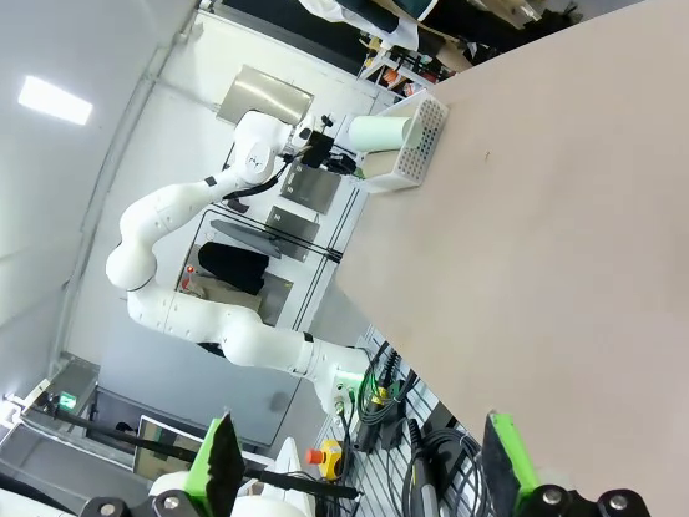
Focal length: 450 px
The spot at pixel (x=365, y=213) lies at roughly 1.2m from the camera.
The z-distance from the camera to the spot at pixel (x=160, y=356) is 4.2m.
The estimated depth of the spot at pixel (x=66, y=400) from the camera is 3.8m.
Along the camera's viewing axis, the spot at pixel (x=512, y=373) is 0.5m out.
